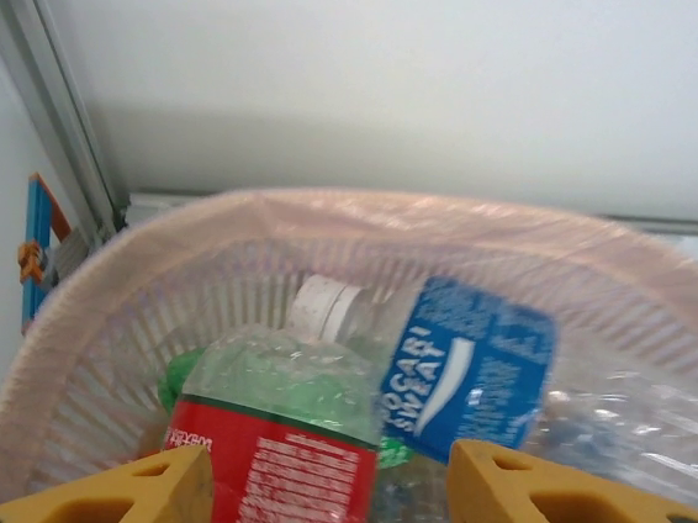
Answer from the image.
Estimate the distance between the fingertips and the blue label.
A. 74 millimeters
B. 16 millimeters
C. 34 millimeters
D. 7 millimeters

A. 74 millimeters

